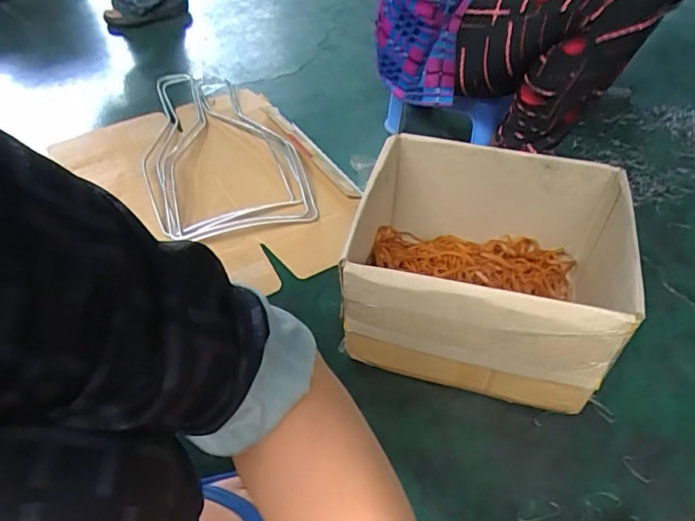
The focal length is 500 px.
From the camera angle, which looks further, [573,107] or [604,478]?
[573,107]

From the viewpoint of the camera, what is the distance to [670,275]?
78.4 centimetres

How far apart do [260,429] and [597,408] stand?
535mm

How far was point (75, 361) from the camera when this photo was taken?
7.08 inches

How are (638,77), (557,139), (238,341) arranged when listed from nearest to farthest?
(238,341), (557,139), (638,77)

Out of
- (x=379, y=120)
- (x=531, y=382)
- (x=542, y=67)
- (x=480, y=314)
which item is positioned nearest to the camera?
(x=480, y=314)

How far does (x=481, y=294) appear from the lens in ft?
1.668

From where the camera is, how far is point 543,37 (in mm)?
678

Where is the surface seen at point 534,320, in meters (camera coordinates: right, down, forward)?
(0.193, 0.062, 0.508)

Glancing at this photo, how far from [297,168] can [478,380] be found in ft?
1.728

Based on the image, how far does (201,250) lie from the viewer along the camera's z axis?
238 millimetres

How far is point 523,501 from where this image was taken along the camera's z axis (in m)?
0.552

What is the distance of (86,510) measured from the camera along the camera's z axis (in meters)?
0.180

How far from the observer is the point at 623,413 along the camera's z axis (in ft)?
2.051

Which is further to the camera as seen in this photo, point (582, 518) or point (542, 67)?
point (542, 67)

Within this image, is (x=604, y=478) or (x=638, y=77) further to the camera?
(x=638, y=77)

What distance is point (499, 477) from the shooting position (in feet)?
1.871

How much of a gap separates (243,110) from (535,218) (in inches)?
27.52

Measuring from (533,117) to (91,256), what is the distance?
30.98 inches

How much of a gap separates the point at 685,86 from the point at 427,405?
1.127 metres

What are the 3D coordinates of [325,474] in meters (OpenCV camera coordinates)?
(-0.011, 0.106, 0.242)

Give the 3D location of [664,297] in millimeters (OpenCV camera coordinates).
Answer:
(488, 57, 760)

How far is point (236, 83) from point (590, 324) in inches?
38.41
